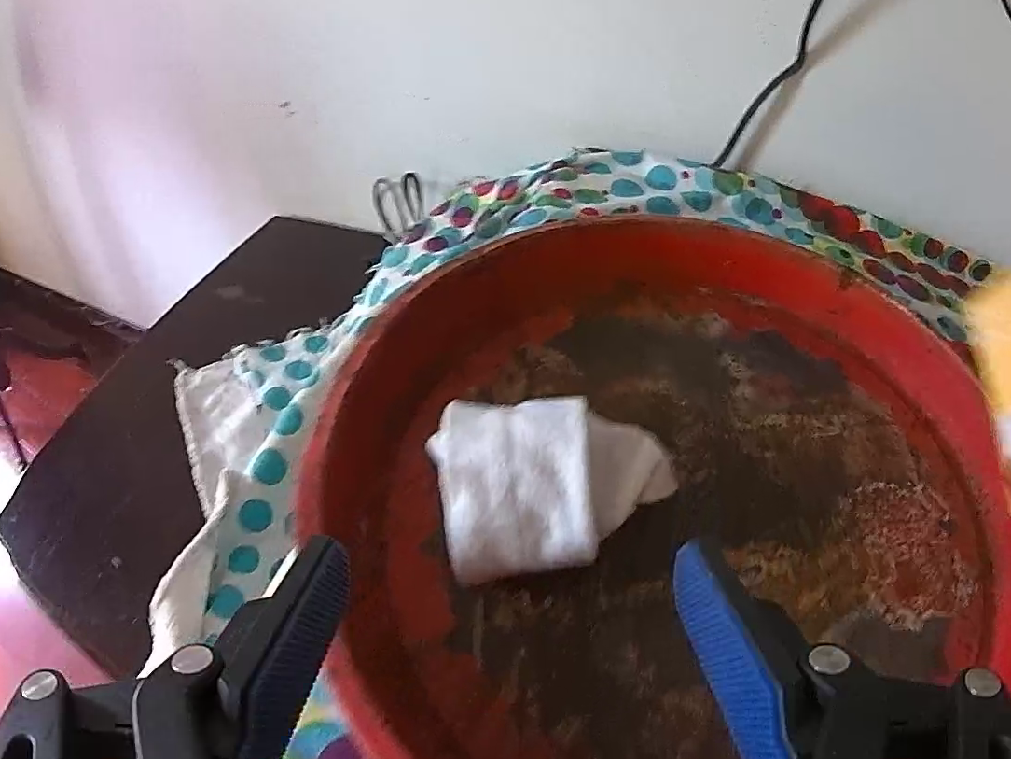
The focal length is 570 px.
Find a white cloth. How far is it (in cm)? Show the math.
Location: (537, 482)
Endpoints: (441, 497), (667, 457)
Apparent span = √((667 - 441)² + (497 - 457)²) = 230 px
Actual span ≈ 8.0 cm
Depth = focal length × actual span / apparent span = 570 × 8.0 / 230 = 19.8 cm
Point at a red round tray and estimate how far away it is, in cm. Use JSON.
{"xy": [543, 717], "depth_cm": 16.4}
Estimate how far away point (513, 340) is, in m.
0.281
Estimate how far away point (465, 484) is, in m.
0.184
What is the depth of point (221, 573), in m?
0.310
